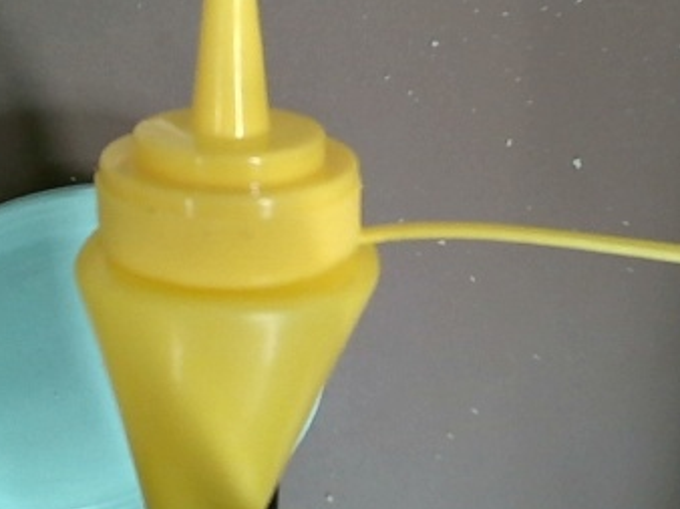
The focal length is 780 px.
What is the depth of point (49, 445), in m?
0.331
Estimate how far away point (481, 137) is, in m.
0.349
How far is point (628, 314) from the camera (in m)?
0.455
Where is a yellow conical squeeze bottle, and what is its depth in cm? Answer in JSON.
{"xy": [228, 274], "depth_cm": 9.7}
